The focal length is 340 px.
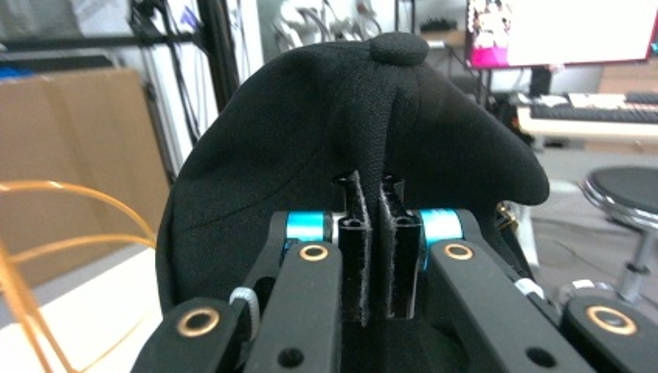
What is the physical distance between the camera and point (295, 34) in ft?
8.603

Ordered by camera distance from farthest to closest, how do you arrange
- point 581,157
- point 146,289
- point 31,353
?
point 581,157 > point 146,289 > point 31,353

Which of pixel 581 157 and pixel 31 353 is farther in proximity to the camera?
pixel 581 157

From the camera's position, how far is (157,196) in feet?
6.233

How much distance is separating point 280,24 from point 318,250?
2873 millimetres

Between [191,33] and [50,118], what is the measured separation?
807 mm

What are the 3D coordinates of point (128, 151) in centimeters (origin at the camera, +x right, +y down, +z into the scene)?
(-103.8, -17.7, 173.2)

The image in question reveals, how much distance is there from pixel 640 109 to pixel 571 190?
3.496 ft

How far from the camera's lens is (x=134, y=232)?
1.834 meters

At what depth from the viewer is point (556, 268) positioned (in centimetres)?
144.3

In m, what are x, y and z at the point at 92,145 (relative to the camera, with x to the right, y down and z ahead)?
(-1.130, -0.194, 1.598)

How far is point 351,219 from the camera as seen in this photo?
0.285 feet

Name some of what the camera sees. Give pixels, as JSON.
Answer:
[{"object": "black fabric cap", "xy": [349, 140]}]

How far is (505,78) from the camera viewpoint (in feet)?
9.245

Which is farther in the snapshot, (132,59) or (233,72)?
(132,59)

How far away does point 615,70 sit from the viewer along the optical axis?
6.177 ft

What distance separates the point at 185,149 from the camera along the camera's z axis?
1931mm

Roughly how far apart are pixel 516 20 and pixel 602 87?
103.6 centimetres
